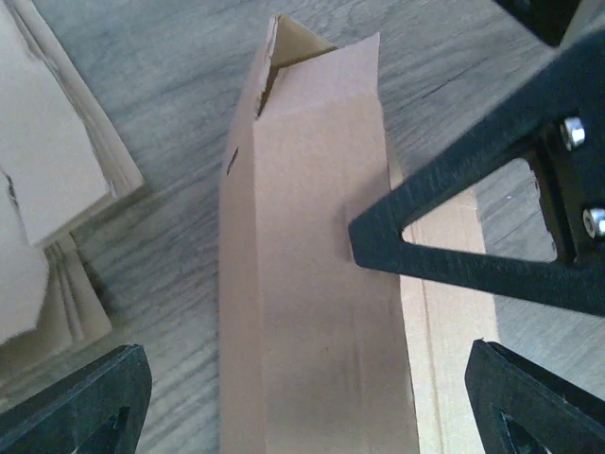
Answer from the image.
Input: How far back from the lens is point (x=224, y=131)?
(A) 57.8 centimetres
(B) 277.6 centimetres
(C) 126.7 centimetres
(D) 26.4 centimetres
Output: (D) 26.4 centimetres
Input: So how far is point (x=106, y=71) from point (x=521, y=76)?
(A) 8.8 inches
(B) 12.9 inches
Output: (B) 12.9 inches
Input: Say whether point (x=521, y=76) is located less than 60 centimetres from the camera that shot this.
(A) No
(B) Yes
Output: (B) Yes
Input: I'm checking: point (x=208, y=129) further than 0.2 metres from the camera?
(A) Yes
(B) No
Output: (A) Yes
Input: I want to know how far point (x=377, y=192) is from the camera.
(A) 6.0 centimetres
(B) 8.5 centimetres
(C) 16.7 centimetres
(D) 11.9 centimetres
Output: (D) 11.9 centimetres
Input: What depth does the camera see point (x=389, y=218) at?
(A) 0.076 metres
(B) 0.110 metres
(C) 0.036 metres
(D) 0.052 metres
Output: (B) 0.110 metres
